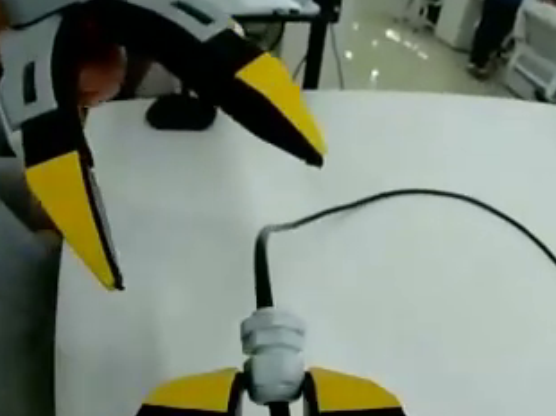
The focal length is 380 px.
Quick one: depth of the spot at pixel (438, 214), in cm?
45
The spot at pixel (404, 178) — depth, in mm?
493
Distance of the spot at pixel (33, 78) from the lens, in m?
0.13
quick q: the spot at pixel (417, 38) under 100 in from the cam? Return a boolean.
false
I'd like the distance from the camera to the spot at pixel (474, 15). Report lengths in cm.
315
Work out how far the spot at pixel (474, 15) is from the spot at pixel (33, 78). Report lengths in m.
4.15
